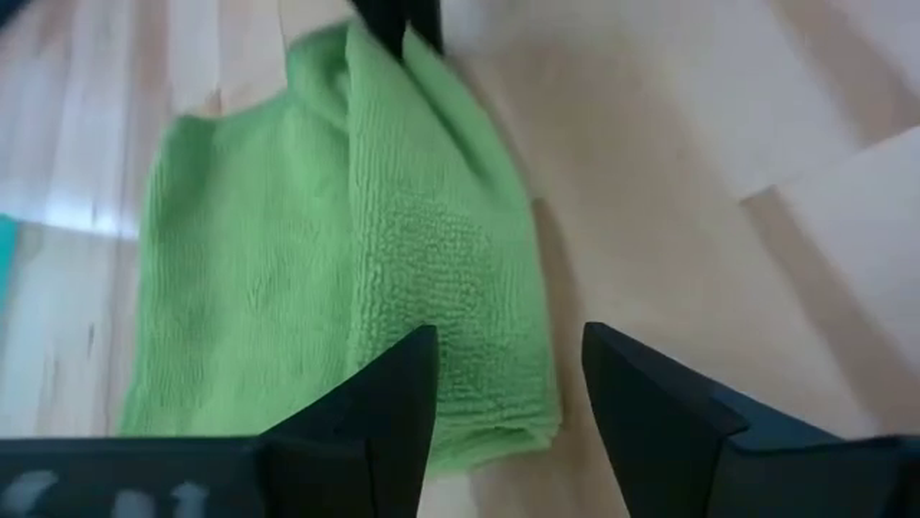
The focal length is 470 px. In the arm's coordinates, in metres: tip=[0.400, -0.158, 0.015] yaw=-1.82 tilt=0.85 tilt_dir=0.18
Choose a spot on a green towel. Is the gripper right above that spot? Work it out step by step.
Green towel: at (337, 232)
Spot straight below the gripper: (520, 352)
Offset right in the image ≈ -0.066 m
Offset up in the image ≈ 0.049 m
Image right, in the arm's axes = (cos(yaw), sin(yaw)) = (cos(-1.82), sin(-1.82)) = (-0.247, -0.969)
Image up, in the arm's axes = (-sin(yaw), cos(yaw)) = (0.969, -0.247)
Move = offset right × image right + offset up × image up = -0.066 × (-0.247, -0.969) + 0.049 × (0.969, -0.247) = (0.064, 0.052) m
Target = tip + move = (0.400, -0.158) + (0.064, 0.052) = (0.464, -0.106) m
Distance to move = √(0.064² + 0.052²) = 0.082 m
Lined up (within 0.02 m)? 0.082 ≥ 0.02, so no
